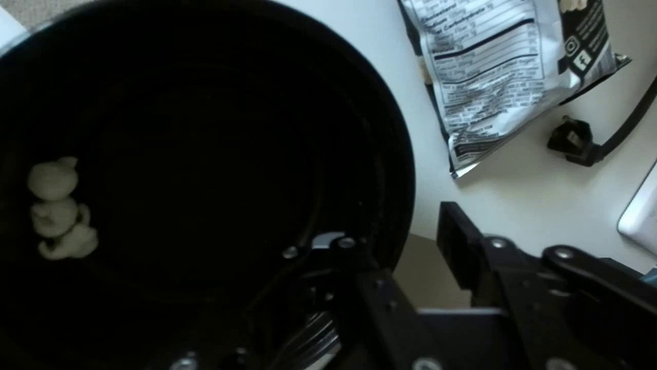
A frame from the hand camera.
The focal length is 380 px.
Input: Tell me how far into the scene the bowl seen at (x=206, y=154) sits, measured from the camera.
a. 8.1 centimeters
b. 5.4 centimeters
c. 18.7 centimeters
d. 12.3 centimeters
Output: c. 18.7 centimeters
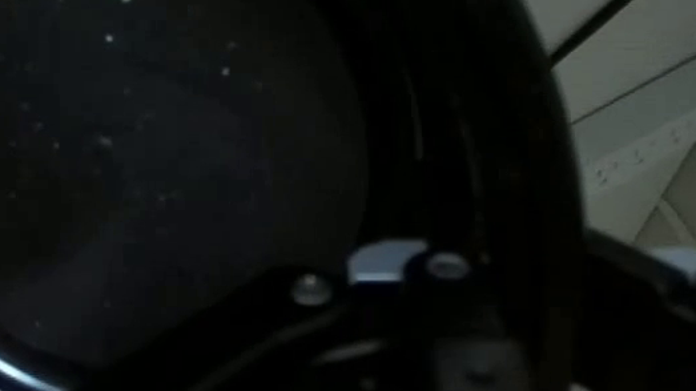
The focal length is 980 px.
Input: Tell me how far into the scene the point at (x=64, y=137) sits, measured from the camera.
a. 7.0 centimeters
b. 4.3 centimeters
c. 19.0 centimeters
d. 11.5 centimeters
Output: c. 19.0 centimeters
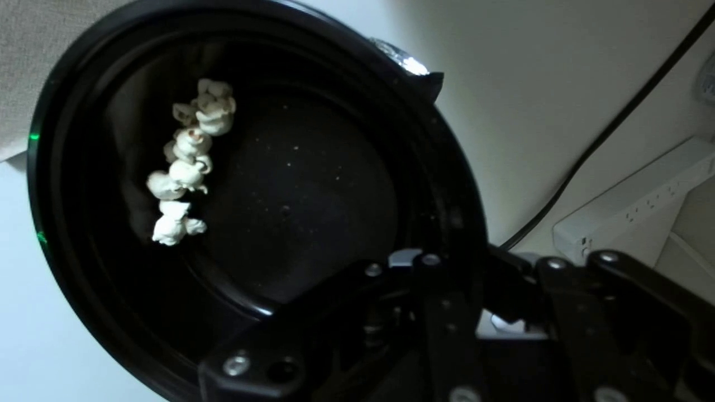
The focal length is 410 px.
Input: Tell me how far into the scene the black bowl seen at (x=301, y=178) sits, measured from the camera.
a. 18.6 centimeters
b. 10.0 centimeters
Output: a. 18.6 centimeters
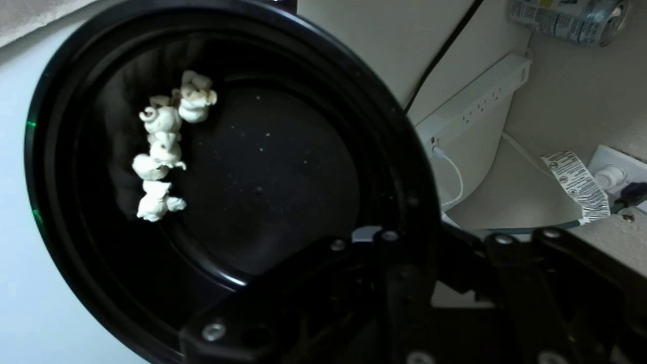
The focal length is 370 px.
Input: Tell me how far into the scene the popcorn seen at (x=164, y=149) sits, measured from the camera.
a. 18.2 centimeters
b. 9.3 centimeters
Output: a. 18.2 centimeters
